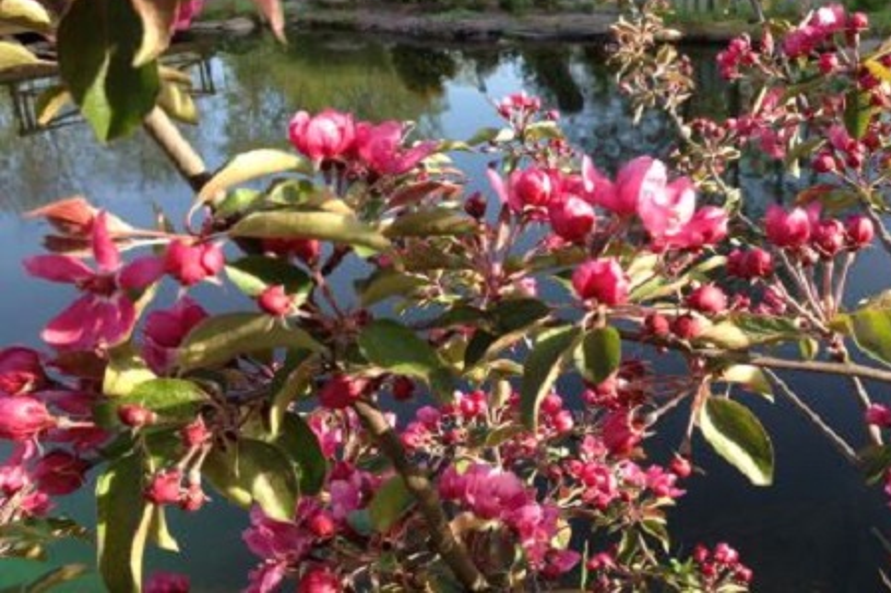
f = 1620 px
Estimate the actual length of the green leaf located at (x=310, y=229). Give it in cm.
5.2 cm.
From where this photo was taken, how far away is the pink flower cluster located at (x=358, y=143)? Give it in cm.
I'd say 58.1 cm.
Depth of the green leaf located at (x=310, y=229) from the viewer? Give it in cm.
About 55.0 cm from the camera.
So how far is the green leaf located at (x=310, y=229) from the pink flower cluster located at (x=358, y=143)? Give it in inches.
Looks like 1.7 in.
